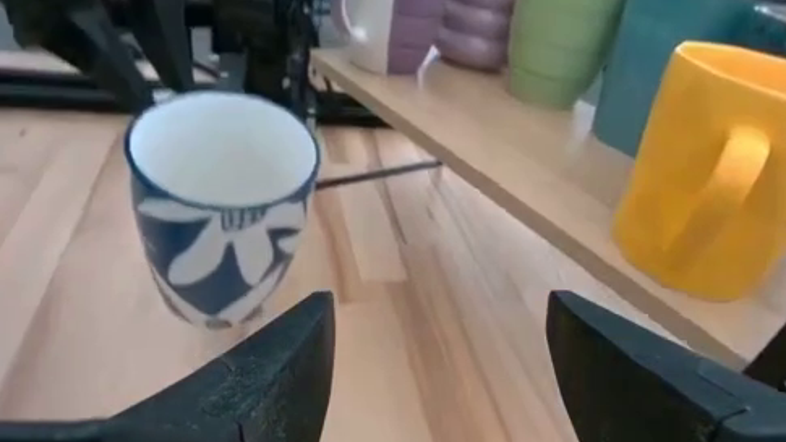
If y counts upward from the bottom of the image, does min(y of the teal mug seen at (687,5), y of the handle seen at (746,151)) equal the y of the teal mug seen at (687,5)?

no

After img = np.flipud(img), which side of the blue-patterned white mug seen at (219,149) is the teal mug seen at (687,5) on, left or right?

right

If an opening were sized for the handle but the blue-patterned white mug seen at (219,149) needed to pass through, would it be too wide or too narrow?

too narrow

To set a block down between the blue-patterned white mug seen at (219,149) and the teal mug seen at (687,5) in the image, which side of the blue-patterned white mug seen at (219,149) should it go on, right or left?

right

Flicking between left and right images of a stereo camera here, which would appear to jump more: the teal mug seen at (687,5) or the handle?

the handle

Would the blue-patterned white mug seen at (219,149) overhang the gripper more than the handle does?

yes

